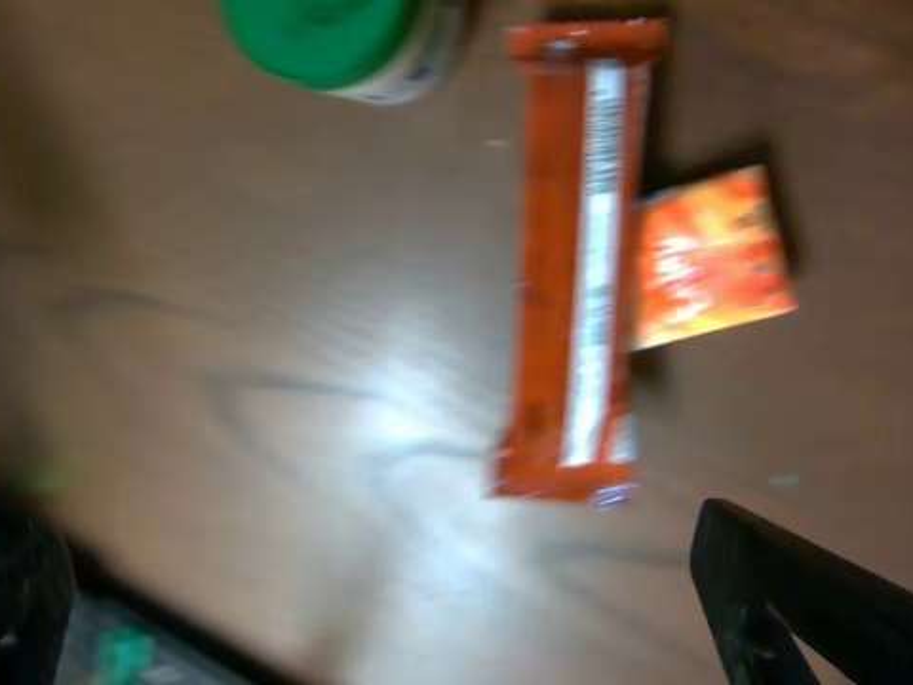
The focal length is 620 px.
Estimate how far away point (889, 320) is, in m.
0.22
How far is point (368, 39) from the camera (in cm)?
18.3
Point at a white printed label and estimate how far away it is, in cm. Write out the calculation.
Pixel: (590, 364)
Opposite edges: (585, 462), (607, 61)
Size in pixels = √((607 - 585)² + (462 - 61)²) = 402 px
Physical size ≈ 14.2 cm
Distance = focal length · physical size / size in pixels = 620 · 14.2 / 402 = 21.9 cm
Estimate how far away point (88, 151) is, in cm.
33.0
